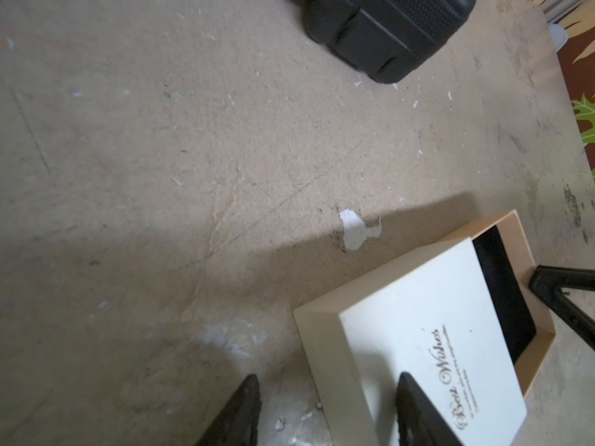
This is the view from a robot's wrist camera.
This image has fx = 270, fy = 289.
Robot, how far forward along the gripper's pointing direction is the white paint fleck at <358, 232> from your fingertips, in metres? Roughly 0.07 metres ahead of the tips.
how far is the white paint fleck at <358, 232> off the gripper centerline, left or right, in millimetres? 15 millimetres to the right, more or less.
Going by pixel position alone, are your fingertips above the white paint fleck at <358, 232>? No.
